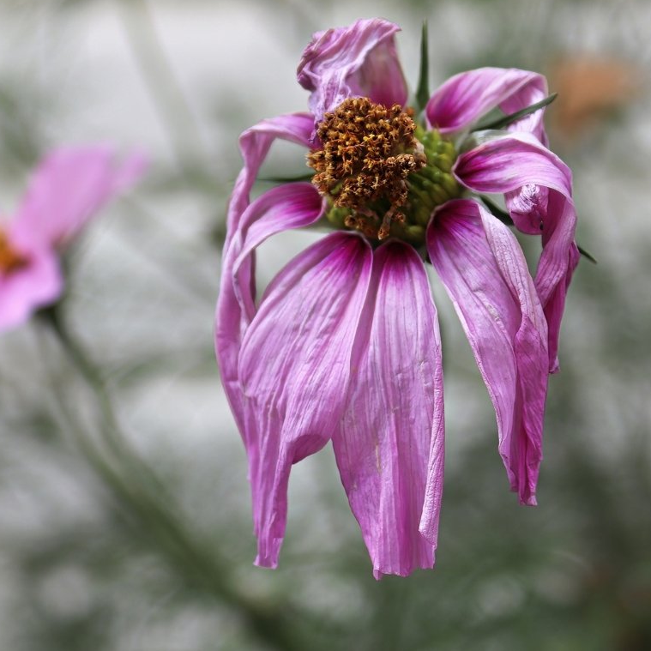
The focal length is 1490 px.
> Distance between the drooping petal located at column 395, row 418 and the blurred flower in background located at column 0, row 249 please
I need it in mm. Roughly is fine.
Approx. 113mm.
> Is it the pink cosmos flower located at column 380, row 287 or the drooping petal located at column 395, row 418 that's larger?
The pink cosmos flower.
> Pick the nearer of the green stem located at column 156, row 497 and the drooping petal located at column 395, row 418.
The drooping petal.
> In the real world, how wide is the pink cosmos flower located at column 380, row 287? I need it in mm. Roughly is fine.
Approx. 38mm.
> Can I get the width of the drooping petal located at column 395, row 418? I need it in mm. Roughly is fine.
Approx. 11mm.
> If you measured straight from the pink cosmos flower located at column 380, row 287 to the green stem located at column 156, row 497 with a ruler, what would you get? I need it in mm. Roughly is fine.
Approx. 102mm.
